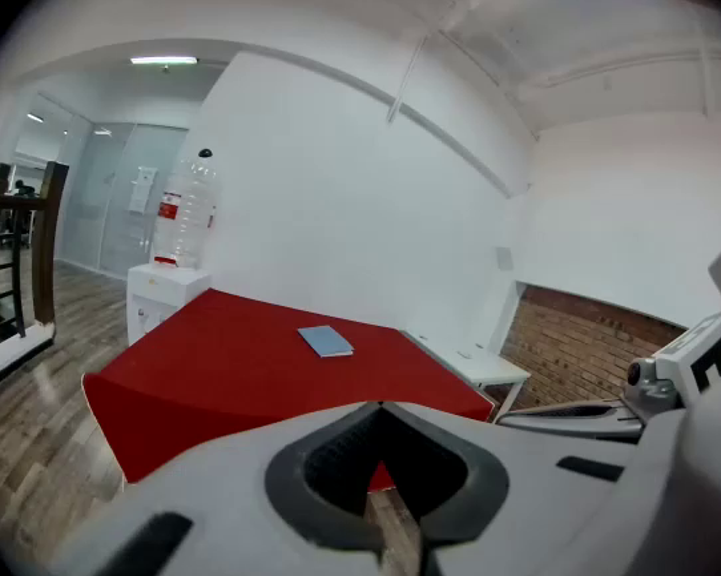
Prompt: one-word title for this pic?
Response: Workspace

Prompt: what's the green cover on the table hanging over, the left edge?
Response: The table cover is red, not green, and it does hang down on the left side.

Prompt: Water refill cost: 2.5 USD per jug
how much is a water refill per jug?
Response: A water refill costs 2.5 USD per jug.

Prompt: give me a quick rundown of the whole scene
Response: Indoor room with white walls, seen through a wide-angle lens with a dark gripper at the bottom. A red-covered table has a blue-grey notebook on it, with a water dispenser to the left and a white table to the right. There's wood-look flooring, a frosted glass partition on the left and a brick section on the right.

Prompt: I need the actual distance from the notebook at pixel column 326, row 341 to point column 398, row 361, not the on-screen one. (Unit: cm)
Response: The distance is about 31.9 cm.

